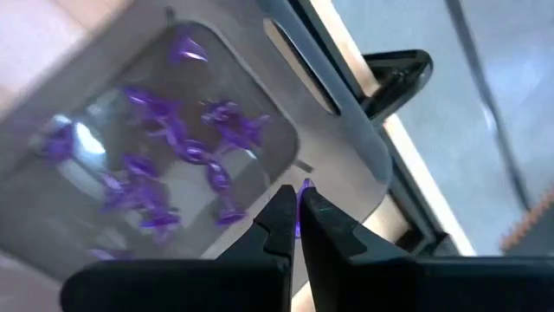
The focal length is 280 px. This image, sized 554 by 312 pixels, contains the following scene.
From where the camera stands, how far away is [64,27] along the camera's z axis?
0.486ft

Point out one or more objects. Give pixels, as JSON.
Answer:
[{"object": "small purple trinket", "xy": [305, 185]}]

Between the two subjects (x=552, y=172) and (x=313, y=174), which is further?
(x=552, y=172)

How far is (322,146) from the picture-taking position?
0.209 m

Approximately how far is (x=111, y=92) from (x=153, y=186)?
0.060 m

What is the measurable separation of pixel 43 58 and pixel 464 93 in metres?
1.660

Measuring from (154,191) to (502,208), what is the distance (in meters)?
2.097

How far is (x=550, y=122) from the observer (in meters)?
1.669

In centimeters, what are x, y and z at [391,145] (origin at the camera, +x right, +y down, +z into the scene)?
(9.0, -0.8, 21.9)

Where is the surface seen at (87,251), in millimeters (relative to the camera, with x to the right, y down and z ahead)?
(-116, 60, 173)

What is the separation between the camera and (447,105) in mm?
1369

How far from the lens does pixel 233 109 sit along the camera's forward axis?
18.2 centimetres

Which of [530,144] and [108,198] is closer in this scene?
[108,198]

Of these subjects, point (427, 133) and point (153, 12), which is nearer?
point (153, 12)

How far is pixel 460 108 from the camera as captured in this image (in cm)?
140.2

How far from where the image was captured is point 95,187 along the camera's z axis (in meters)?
0.167

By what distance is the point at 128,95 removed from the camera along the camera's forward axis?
0.163 m

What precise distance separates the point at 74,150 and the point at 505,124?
1967 mm
